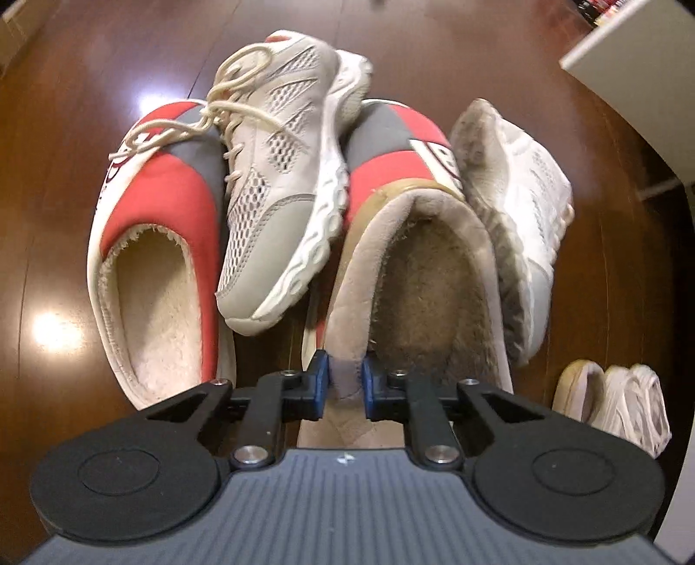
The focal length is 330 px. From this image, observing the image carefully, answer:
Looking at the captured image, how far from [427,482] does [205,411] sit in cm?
5.7

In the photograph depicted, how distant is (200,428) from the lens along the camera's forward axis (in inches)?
2.65

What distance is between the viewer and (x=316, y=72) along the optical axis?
0.165m

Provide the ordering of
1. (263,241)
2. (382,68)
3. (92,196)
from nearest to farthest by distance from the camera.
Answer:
(263,241) < (92,196) < (382,68)

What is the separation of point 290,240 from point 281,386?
0.083m

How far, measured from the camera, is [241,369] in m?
0.234

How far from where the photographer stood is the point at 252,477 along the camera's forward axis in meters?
0.054

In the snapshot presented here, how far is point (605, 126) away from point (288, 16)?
0.601m

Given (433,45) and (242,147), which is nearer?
(242,147)

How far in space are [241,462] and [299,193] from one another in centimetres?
13.4

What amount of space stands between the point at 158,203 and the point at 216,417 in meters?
0.125

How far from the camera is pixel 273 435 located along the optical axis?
0.068 meters

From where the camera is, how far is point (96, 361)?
0.211 m

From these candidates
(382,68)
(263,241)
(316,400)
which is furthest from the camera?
(382,68)

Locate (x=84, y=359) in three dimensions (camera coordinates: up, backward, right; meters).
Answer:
(-0.060, -0.208, -0.231)

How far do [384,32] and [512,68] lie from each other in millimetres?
216

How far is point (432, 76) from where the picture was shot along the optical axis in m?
0.334

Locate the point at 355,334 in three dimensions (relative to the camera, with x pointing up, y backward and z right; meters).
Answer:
(-0.018, -0.135, 0.001)

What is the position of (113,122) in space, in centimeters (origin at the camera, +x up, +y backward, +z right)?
(17.0, -23.4, -24.4)

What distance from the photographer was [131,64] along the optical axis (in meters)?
0.244

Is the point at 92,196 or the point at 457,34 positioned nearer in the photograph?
the point at 92,196

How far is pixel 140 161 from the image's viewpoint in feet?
0.500
